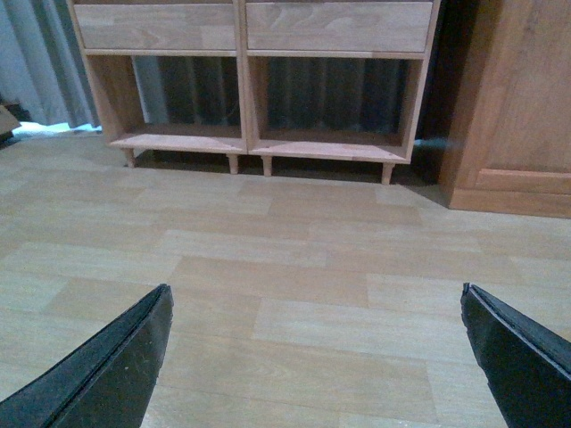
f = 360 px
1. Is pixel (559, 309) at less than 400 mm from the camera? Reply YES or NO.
NO.
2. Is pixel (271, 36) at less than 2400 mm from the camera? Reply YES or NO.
YES.
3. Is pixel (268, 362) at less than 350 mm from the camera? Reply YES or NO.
NO.
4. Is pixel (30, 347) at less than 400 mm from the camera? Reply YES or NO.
NO.
